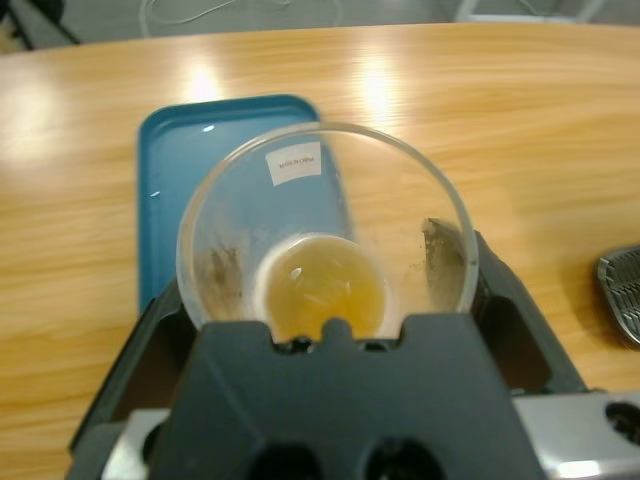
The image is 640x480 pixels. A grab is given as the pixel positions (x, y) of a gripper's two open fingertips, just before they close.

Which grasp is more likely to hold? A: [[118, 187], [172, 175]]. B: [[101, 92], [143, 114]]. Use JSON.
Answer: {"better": "A", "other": "misses"}

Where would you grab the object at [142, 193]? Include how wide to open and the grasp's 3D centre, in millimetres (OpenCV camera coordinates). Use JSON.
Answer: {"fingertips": [[133, 113], [177, 140]], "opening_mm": 55, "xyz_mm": [-161, -125, 278]}

